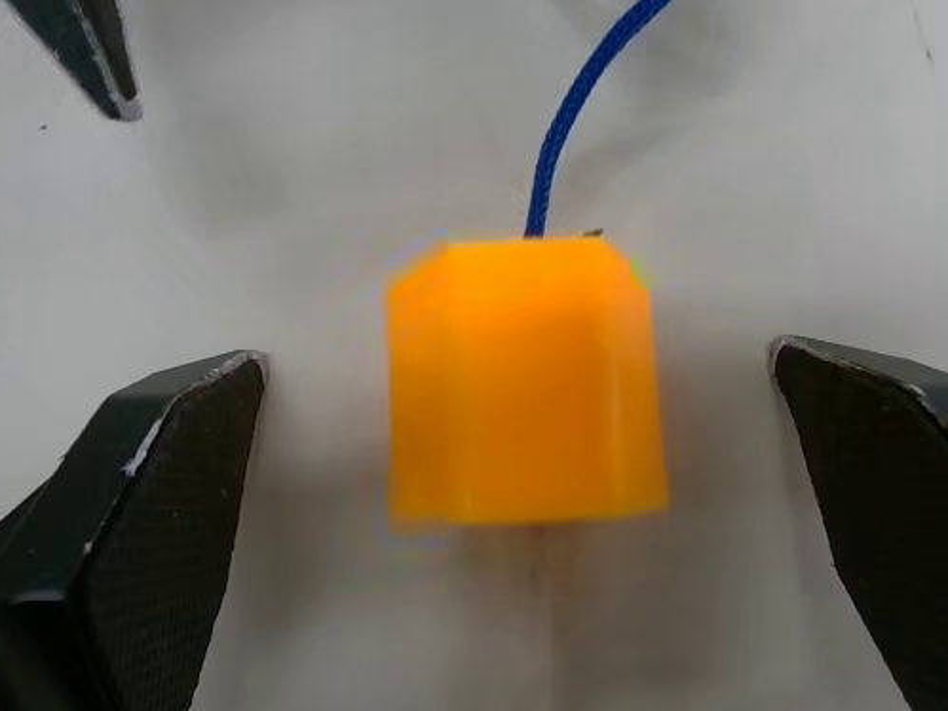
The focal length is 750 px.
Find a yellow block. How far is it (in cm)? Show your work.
Position in the image: (521, 346)
Endpoints: (522, 240), (529, 522)
Span in the image = √((529 - 522)² + (522 - 240)²) = 282 px
Real span ≈ 2.9 cm
Depth = focal length · real span / span in the image = 750 · 2.9 / 282 = 7.7 cm
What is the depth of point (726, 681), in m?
0.090
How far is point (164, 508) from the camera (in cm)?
7.0
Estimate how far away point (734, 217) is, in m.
0.105
